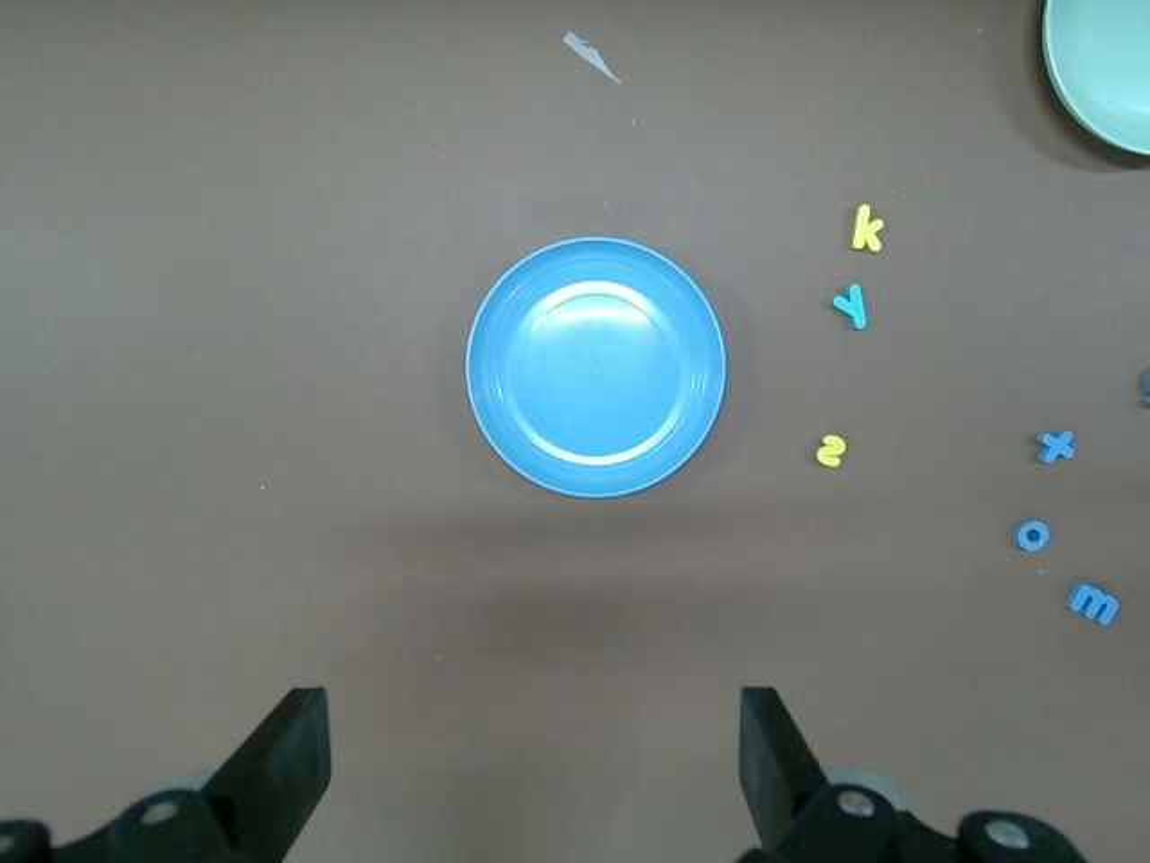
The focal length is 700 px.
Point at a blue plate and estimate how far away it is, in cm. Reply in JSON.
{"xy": [597, 360], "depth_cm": 54.7}
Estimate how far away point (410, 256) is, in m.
0.55
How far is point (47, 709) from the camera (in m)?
0.59
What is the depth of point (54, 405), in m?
0.56
